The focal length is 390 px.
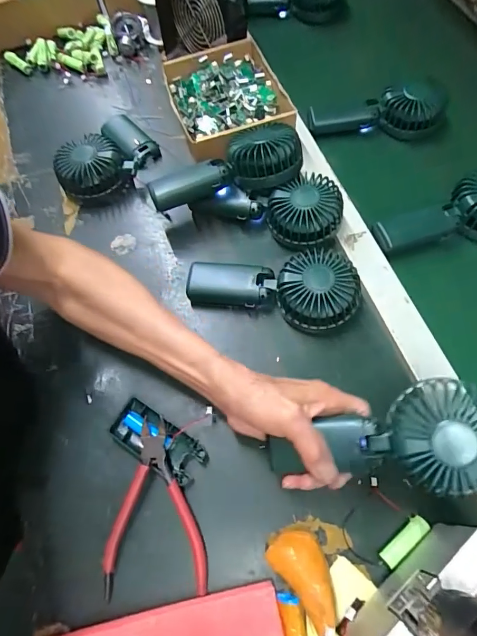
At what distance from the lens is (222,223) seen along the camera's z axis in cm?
48.9

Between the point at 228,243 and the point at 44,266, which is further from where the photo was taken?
the point at 228,243

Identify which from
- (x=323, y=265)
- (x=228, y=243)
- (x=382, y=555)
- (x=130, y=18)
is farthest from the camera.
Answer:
(x=130, y=18)

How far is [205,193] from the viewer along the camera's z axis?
0.443 m

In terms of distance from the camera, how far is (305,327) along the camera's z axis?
0.417 m

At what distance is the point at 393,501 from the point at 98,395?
0.302m

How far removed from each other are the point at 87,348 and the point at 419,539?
1.205 feet

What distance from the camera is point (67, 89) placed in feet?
1.974

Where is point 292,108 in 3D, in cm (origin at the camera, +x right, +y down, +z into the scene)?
(6.7, -26.1, 49.1)

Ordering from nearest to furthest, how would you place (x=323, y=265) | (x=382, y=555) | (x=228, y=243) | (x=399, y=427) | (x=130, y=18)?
(x=399, y=427) → (x=382, y=555) → (x=323, y=265) → (x=228, y=243) → (x=130, y=18)

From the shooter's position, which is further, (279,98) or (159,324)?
(279,98)

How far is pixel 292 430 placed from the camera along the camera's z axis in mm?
305

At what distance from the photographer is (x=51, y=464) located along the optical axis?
1.255ft

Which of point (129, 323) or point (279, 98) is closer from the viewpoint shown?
point (129, 323)

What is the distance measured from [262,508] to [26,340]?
0.369 m

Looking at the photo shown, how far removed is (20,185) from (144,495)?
1.420 ft

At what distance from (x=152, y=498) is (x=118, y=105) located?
1.797 feet

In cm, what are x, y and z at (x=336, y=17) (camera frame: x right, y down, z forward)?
(17.0, -52.2, 68.2)

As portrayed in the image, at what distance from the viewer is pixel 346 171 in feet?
2.013

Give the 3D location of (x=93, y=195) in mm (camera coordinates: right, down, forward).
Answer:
(-181, -153, 490)

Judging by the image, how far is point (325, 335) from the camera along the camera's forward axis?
43.5cm

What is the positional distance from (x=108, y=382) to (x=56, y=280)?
4.55 inches

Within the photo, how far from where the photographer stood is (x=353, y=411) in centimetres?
33.3
